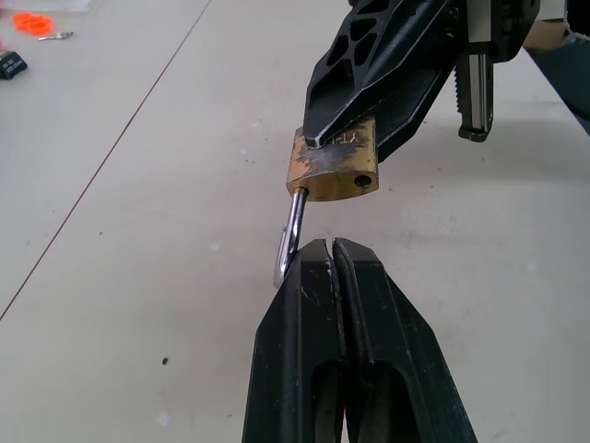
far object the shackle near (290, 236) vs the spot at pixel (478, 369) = spot at pixel (478, 369)
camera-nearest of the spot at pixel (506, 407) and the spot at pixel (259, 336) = spot at pixel (259, 336)
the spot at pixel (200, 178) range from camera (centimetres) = 26
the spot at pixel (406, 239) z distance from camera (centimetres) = 22
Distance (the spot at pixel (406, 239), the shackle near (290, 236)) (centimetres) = 15
